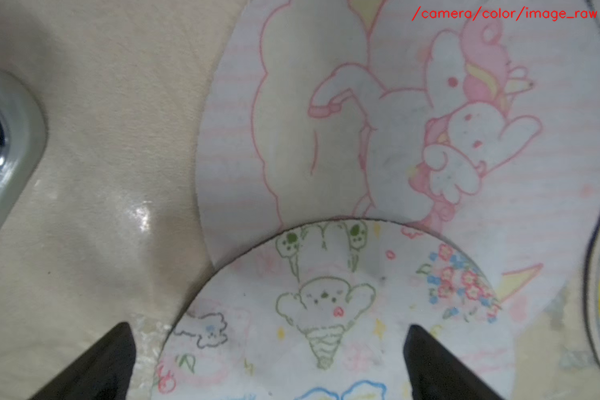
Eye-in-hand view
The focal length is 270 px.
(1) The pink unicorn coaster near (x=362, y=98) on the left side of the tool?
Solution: No.
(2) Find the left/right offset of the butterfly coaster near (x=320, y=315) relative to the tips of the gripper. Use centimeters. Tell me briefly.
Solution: About 1.7cm right.
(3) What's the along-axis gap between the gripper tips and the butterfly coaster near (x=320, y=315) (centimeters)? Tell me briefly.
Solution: 1.9cm along the approach axis.
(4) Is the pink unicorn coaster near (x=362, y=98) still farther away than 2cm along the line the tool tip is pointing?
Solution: Yes.
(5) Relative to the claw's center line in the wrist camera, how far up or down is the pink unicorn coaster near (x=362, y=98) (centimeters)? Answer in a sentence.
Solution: Shift 7.0cm up to line up.
